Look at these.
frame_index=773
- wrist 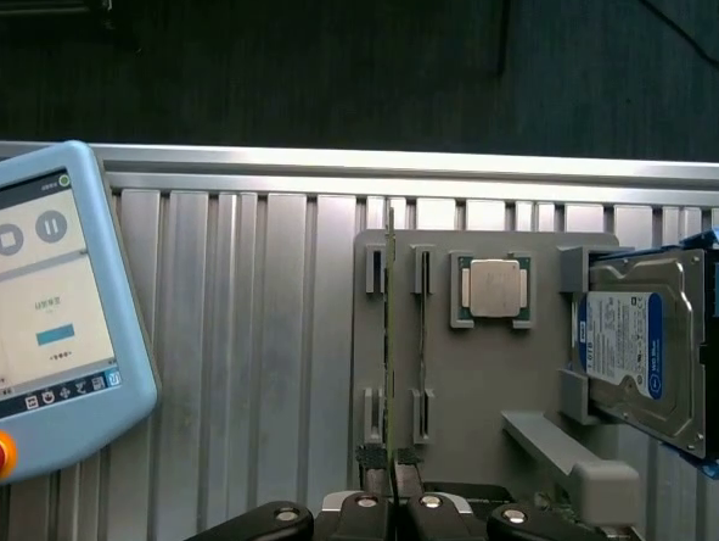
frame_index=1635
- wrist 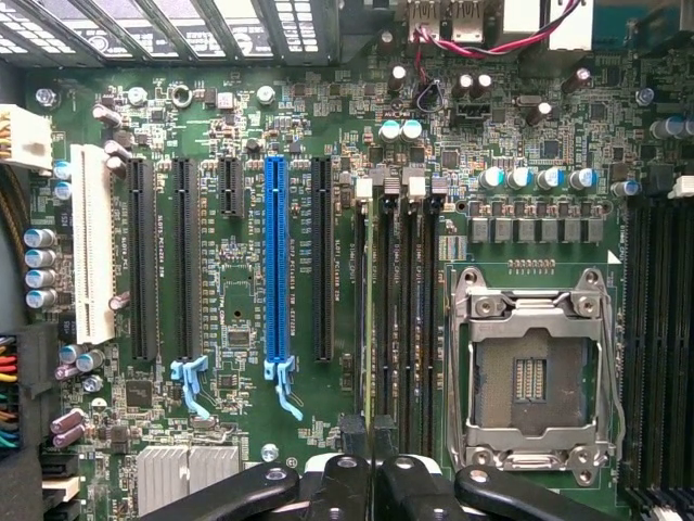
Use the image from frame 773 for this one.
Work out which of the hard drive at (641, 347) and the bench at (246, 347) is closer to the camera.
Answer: the hard drive
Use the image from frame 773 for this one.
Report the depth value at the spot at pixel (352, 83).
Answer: About 48.7 inches.
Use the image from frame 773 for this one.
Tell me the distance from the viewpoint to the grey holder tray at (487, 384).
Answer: The grey holder tray at (487, 384) sits about 14.6 inches away.
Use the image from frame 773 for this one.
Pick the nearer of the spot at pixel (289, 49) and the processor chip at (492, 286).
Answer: The processor chip at (492, 286) is the nearer one.
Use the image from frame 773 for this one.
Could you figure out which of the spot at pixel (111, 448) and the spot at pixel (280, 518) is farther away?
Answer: It would be the spot at pixel (111, 448).
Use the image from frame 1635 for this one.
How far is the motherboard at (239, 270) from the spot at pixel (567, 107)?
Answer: Looks like 6.7 inches.
